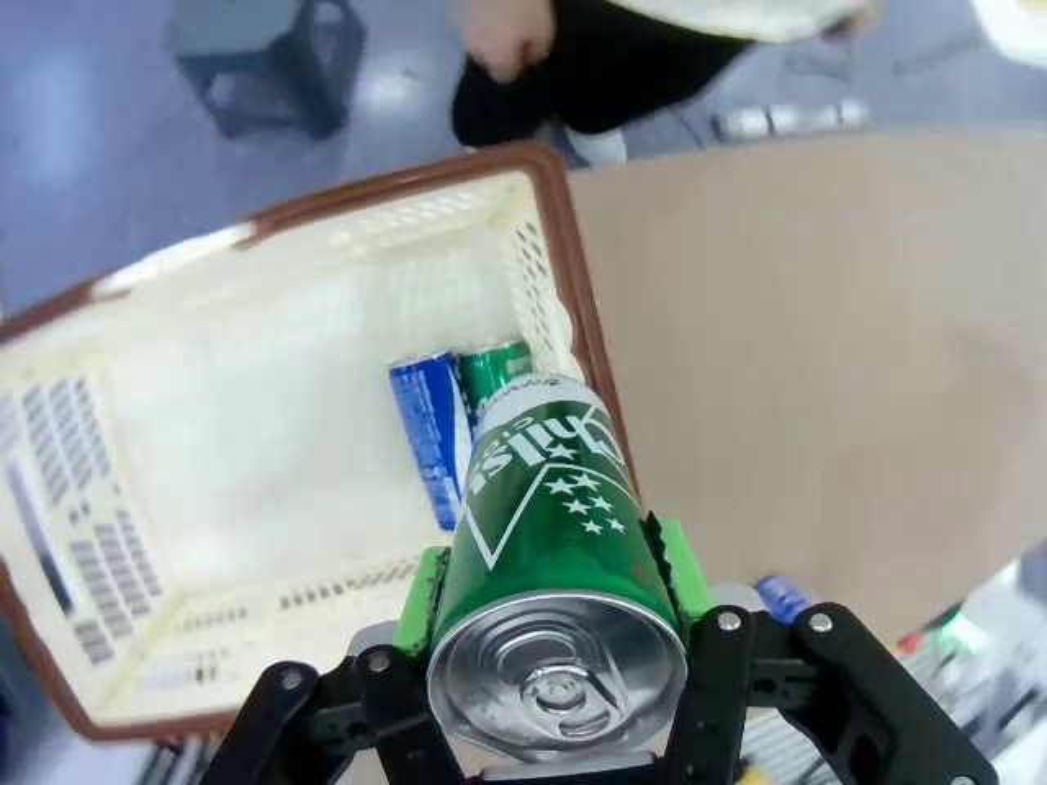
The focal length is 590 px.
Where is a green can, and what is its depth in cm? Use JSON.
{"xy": [488, 368], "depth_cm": 41.6}
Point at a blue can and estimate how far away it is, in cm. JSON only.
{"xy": [427, 388], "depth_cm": 41.1}
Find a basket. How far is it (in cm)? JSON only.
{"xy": [216, 507], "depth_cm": 45.2}
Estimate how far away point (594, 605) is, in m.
0.100
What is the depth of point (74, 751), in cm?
62.5
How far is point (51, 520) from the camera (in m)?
0.311
